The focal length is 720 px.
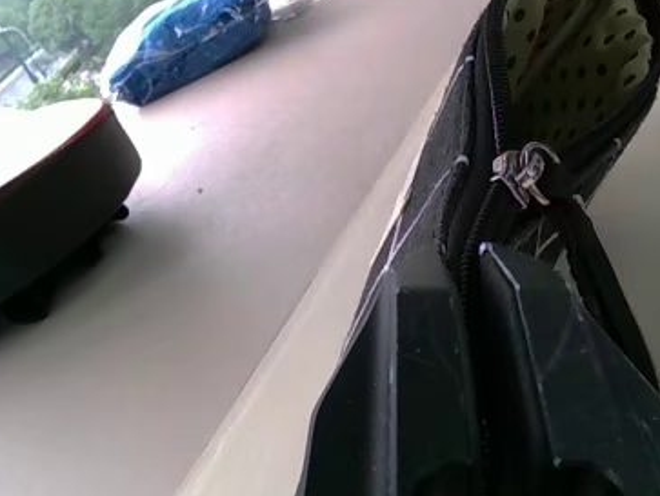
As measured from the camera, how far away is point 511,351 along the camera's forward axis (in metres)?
0.070

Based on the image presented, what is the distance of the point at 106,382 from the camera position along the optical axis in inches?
12.27

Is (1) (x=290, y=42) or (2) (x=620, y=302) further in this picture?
(1) (x=290, y=42)

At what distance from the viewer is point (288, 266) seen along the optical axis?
0.322 m

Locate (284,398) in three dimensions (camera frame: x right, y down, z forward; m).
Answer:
(-0.015, 0.052, 0.253)

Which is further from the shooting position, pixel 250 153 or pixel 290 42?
pixel 290 42

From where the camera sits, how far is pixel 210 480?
23.7 centimetres

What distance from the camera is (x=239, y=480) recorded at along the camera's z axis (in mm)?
231

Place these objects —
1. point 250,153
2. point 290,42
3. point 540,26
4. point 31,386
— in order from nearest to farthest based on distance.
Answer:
1. point 540,26
2. point 31,386
3. point 250,153
4. point 290,42

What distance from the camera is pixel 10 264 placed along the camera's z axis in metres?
0.352

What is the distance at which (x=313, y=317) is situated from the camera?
0.926 feet

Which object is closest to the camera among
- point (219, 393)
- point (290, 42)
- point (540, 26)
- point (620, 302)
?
point (620, 302)

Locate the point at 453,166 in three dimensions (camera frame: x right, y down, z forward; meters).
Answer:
(0.020, -0.013, 0.117)

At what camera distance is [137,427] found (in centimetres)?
27.6

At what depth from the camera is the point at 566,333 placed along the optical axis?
0.227 feet

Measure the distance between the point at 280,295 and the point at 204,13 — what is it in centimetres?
40.2

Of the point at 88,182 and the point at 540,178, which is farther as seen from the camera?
the point at 88,182

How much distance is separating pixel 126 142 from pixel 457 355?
1.182 feet

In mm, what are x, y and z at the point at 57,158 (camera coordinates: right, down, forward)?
(-130, -43, 360)

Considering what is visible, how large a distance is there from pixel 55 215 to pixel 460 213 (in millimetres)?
294

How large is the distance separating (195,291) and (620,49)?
0.233 metres

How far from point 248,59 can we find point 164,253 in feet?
0.957

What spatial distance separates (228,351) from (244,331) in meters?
0.011
